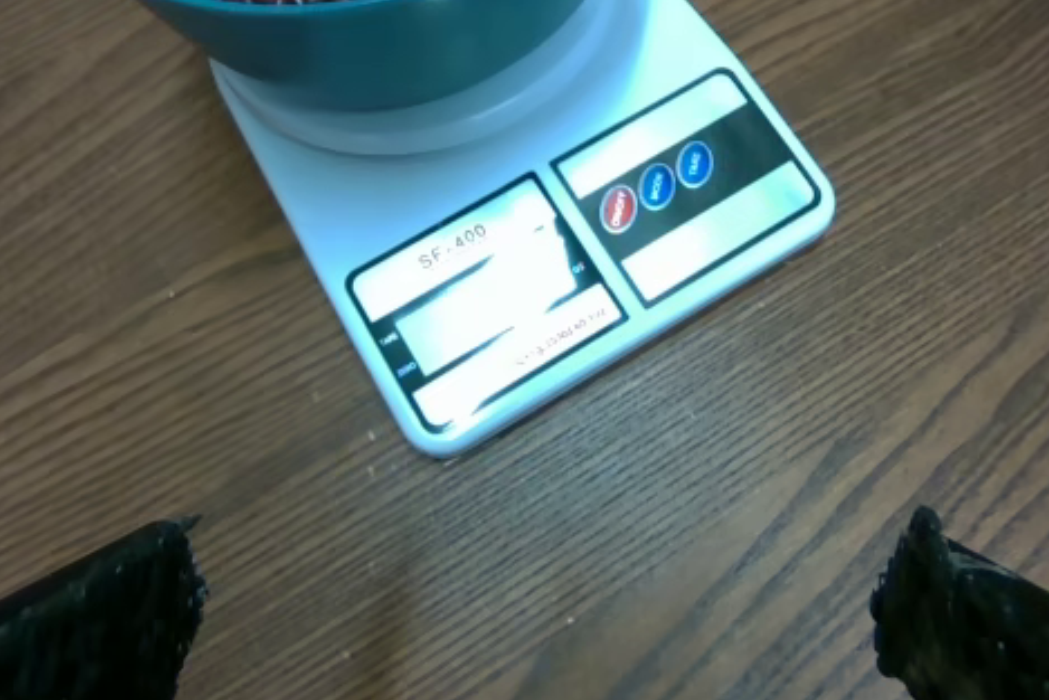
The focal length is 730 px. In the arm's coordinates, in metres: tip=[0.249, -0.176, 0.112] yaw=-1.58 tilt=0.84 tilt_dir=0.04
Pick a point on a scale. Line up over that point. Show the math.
Scale: at (504, 307)
Going straight down, the gripper lands at: (572, 583)
Error right in the image: about -0.020 m
Error up in the image: about 0.078 m
Image right, in the arm's axes = (cos(yaw), sin(yaw)) = (cos(-1.58), sin(-1.58)) = (-0.009, -1.000)
Image up, in the arm's axes = (-sin(yaw), cos(yaw)) = (1.000, -0.009)
Move = error right * image right + error up * image up = -0.020 * (-0.009, -1.000) + 0.078 * (1.000, -0.009) = (0.078, 0.019) m
New position = tip + move = (0.249, -0.176) + (0.078, 0.019) = (0.327, -0.157) m
Length of the move = sqrt(0.078^2 + 0.019^2) = 0.080 m
Lined up to begin with (within 0.02 m)? 0.080 >= 0.02, so no
